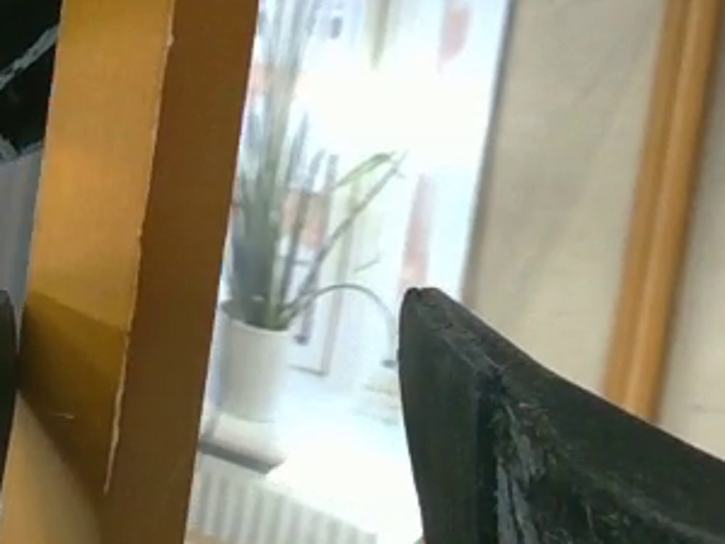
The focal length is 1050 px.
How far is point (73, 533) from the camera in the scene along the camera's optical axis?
13.0 centimetres

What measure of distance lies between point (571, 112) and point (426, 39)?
7.1 cm

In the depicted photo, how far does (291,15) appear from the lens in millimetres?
492

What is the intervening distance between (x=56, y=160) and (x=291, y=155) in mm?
368

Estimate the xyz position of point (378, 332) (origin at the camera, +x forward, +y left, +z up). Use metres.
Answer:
(0.481, -0.005, -0.027)

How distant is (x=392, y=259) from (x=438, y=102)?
0.072 meters

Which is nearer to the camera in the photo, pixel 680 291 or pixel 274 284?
pixel 680 291

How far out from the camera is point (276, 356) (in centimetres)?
50.2

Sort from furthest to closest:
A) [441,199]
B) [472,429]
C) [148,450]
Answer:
[441,199] → [148,450] → [472,429]

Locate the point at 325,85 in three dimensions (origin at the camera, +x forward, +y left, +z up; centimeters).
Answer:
(48.6, 1.8, 8.7)

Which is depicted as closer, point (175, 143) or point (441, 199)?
point (175, 143)

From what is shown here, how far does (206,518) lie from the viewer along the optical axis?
0.523 metres

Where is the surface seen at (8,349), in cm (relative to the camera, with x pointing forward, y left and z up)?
(13.1, 4.6, -1.0)

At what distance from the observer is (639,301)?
1.409ft

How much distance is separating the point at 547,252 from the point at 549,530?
0.370m

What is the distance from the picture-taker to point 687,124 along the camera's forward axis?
422 millimetres

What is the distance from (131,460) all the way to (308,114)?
0.373m

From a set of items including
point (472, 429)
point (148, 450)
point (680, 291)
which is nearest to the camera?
point (472, 429)

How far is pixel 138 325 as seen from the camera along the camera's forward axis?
0.126m

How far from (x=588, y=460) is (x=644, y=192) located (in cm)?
35.8

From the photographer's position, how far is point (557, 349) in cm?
45.1

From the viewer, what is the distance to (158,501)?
13.4 cm

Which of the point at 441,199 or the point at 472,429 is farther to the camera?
the point at 441,199
